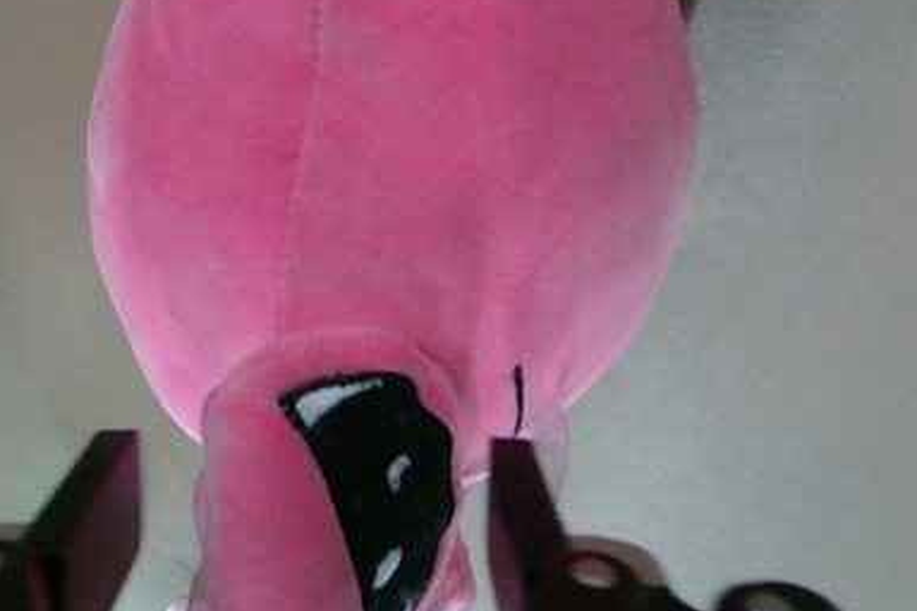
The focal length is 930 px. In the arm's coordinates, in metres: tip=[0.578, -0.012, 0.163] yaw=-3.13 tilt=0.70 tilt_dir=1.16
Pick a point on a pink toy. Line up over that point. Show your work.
Pink toy: at (396, 109)
Going straight down, the gripper lands at: (504, 39)
Offset right in the image ≈ 0.002 m
Offset up in the image ≈ 0.057 m, after correcting for the viewing angle (in raw pixels, the point is below the landing spot)
Image right, in the arm's axes = (cos(yaw), sin(yaw)) = (cos(-3.13), sin(-3.13)) = (-1.000, -0.012)
Image up, in the arm's axes = (-sin(yaw), cos(yaw)) = (0.012, -1.000)
Move = offset right × image right + offset up × image up = 0.002 × (-1.000, -0.012) + 0.057 × (0.012, -1.000) = (-0.001, -0.057) m
Goal = tip + move = (0.578, -0.012) + (-0.001, -0.057) = (0.577, -0.069) m
Distance to move = √((-0.001)² + (-0.057)²) = 0.057 m
Lined up already (within 0.02 m)? 0.057 ≥ 0.02, so no
